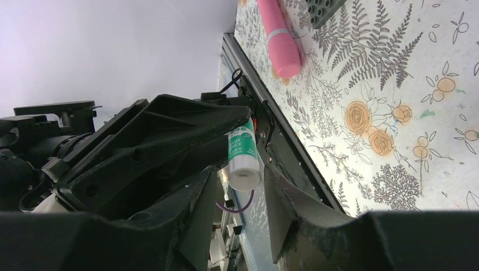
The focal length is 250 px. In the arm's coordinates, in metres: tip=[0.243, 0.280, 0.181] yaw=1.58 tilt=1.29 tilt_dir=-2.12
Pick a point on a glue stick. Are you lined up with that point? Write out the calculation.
Glue stick: pixel (243, 166)
Going straight down, the gripper lands at: (440, 135)
Error right in the image ≈ 0.009 m (measured in the arm's xy plane; from this camera angle, the point appears left of the landing spot)
Error up in the image ≈ 0.006 m (measured in the arm's xy plane; from this camera angle, the point appears below the landing spot)
Image right, in the arm's axes = (cos(yaw), sin(yaw)) = (cos(1.58), sin(1.58)) = (-0.009, 1.000)
Image up, in the arm's axes = (-sin(yaw), cos(yaw)) = (-1.000, -0.009)
Move = error right * image right + error up * image up = 0.009 * (-0.009, 1.000) + 0.006 * (-1.000, -0.009) = (-0.006, 0.009) m
Target = tip + move = (0.243, 0.280) + (-0.006, 0.009) = (0.237, 0.289) m
Distance to move = sqrt((-0.006)^2 + 0.009^2) = 0.011 m
Lined up (within 0.02 m)? 0.011 < 0.02, so yes
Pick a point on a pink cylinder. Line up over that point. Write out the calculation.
Pink cylinder: pixel (283, 52)
Going straight down, the gripper lands at: (440, 135)
Error right in the image ≈ -0.213 m
Error up in the image ≈ 0.065 m
Image right, in the arm's axes = (cos(yaw), sin(yaw)) = (cos(1.58), sin(1.58)) = (-0.009, 1.000)
Image up, in the arm's axes = (-sin(yaw), cos(yaw)) = (-1.000, -0.009)
Move = error right * image right + error up * image up = -0.213 * (-0.009, 1.000) + 0.065 * (-1.000, -0.009) = (-0.063, -0.214) m
Target = tip + move = (0.243, 0.280) + (-0.063, -0.214) = (0.180, 0.066) m
Distance to move = sqrt((-0.063)^2 + (-0.214)^2) = 0.223 m
Already lined up (within 0.02 m)? 0.223 >= 0.02, so no
